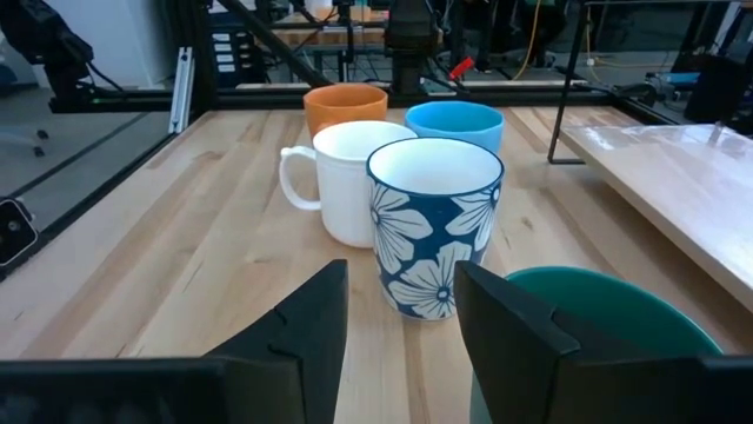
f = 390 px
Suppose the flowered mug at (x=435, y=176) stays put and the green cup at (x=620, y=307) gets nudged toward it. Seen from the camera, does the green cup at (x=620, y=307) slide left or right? Left
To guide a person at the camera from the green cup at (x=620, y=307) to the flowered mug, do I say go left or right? Left
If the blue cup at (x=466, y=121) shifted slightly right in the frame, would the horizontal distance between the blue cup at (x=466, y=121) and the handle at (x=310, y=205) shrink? No
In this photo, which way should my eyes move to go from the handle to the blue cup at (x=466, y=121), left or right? Right
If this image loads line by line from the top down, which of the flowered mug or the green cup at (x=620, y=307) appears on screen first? The flowered mug
